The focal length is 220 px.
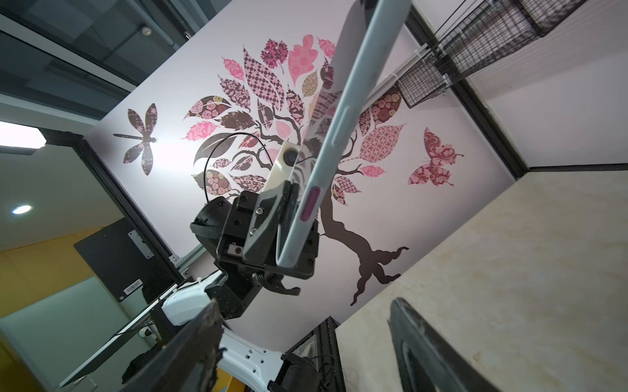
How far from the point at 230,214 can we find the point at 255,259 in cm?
5.6

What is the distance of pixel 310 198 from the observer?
11.1 cm

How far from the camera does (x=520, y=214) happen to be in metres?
0.525

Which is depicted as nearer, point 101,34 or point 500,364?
point 500,364

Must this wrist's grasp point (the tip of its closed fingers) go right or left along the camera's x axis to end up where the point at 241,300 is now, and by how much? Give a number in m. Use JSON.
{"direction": "left", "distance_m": 0.084}

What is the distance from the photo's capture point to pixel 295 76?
2.279 ft

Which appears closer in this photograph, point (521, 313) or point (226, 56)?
point (521, 313)

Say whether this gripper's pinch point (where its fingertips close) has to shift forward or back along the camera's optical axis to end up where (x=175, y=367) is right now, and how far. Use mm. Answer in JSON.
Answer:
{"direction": "back", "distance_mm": 31}

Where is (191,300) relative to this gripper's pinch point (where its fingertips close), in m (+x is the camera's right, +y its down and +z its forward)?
(-0.197, 0.138, 0.291)

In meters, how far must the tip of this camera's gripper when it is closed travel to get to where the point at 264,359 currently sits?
0.411

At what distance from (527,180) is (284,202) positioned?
76.1cm

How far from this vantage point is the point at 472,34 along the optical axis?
0.544 m

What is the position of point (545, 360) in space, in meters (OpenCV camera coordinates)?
(0.325, 0.221, 0.297)

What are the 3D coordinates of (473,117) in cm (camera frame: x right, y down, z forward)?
(52.3, -20.1, 68.2)

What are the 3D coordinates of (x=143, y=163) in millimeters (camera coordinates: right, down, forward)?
(-521, -68, 711)

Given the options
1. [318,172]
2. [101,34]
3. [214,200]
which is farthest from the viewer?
[101,34]

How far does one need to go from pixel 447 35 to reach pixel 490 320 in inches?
24.99

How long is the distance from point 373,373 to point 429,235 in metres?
0.424

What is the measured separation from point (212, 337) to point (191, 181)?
2.332ft

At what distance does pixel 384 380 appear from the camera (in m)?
0.424

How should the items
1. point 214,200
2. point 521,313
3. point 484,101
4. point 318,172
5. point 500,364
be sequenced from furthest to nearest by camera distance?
point 484,101
point 521,313
point 500,364
point 214,200
point 318,172

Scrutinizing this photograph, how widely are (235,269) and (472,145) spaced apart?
0.775 metres

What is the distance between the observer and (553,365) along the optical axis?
0.947 feet

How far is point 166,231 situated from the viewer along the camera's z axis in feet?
2.348

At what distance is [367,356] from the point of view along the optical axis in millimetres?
492

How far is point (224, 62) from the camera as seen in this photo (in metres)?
0.696

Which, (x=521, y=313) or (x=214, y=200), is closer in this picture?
(x=214, y=200)
